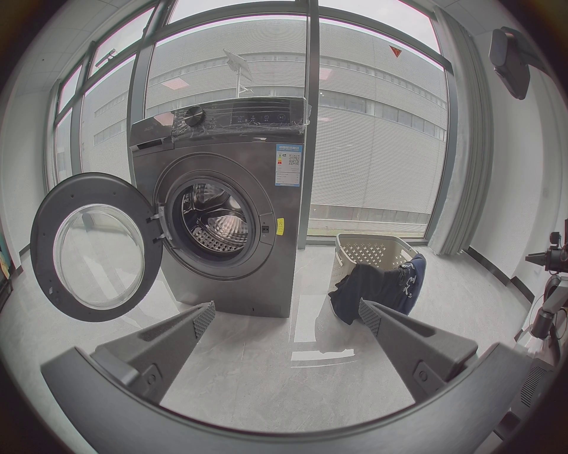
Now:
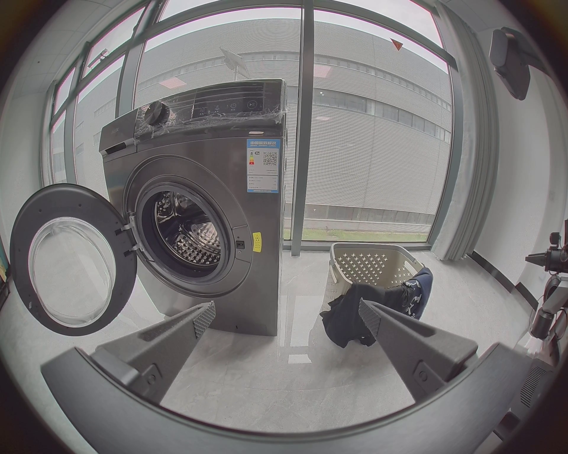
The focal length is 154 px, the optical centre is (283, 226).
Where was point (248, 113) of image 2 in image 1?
[279, 124]
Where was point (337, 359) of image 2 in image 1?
[344, 338]
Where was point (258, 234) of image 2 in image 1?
[282, 220]
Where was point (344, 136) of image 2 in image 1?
[346, 139]
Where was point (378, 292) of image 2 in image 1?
[378, 272]
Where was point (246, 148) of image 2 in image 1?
[275, 151]
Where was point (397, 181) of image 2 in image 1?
[395, 180]
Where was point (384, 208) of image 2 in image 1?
[382, 205]
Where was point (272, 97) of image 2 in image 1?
[296, 112]
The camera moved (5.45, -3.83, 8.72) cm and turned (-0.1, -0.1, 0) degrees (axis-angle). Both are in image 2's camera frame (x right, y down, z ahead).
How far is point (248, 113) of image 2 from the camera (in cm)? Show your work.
Same point in image 1: (279, 124)
Lens distortion: too large to triangulate
Estimated depth ≈ 24.3 cm
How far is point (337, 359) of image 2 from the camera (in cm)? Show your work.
Same point in image 1: (344, 338)
Lens distortion: too large to triangulate
Estimated depth ≈ 46.9 cm
